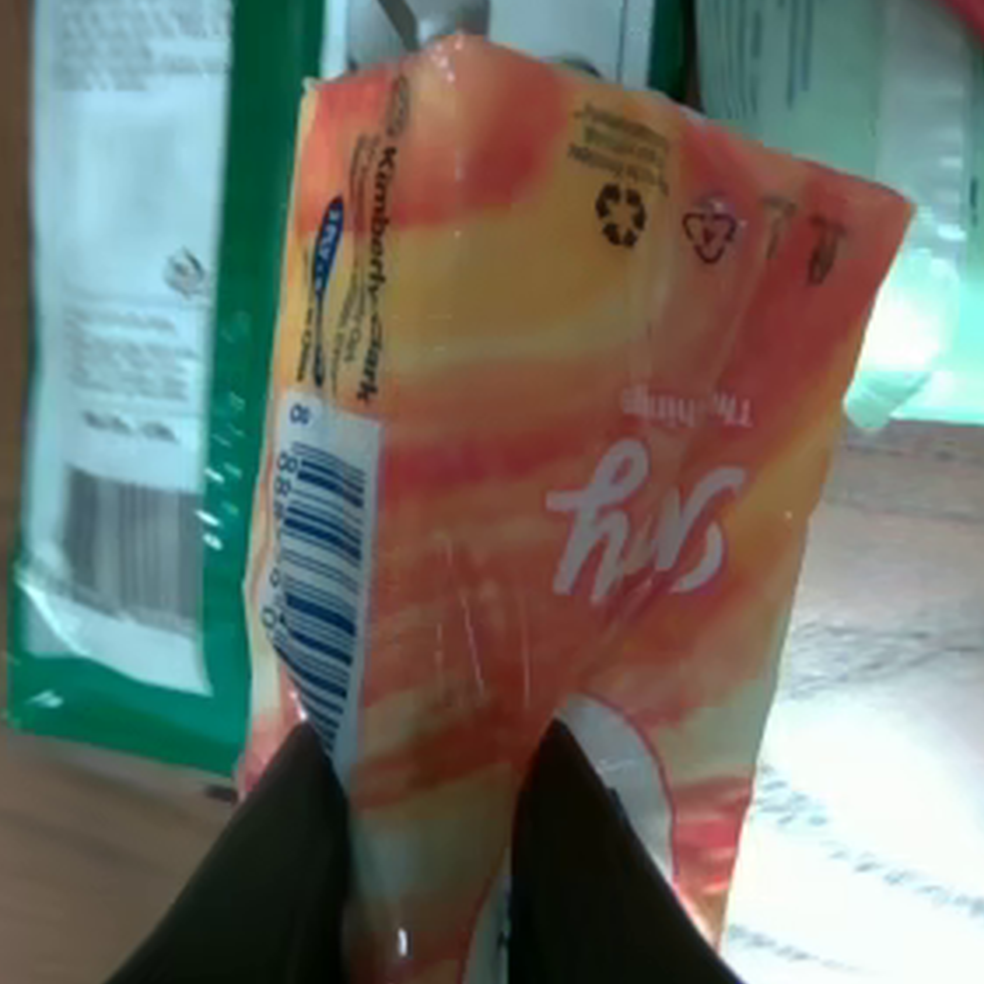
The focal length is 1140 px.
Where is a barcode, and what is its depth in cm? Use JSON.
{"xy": [131, 523], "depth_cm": 23.8}
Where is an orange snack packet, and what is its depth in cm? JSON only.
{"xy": [583, 278], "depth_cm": 7.5}
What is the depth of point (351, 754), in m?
0.08
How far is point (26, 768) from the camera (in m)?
0.28
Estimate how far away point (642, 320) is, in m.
0.08
